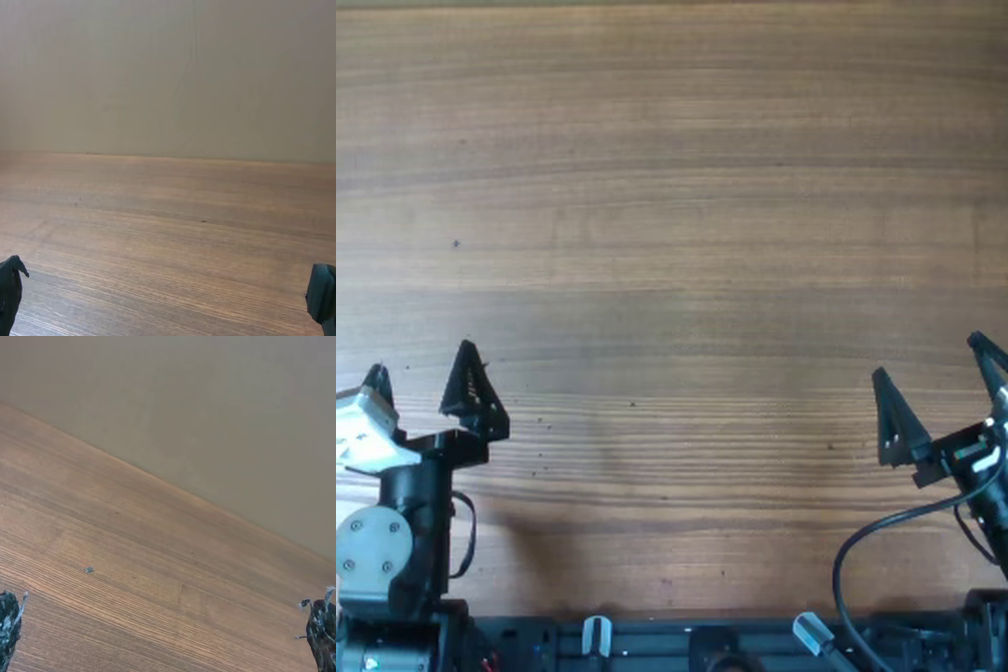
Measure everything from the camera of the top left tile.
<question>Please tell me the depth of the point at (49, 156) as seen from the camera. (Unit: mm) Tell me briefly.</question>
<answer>About 818 millimetres.</answer>
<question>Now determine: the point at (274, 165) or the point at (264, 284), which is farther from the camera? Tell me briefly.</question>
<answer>The point at (274, 165), by depth.</answer>
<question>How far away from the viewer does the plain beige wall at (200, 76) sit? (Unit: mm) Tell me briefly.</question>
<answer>598 millimetres, roughly.</answer>
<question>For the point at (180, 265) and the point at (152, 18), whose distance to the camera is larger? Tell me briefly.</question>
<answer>The point at (152, 18) is deeper.</answer>
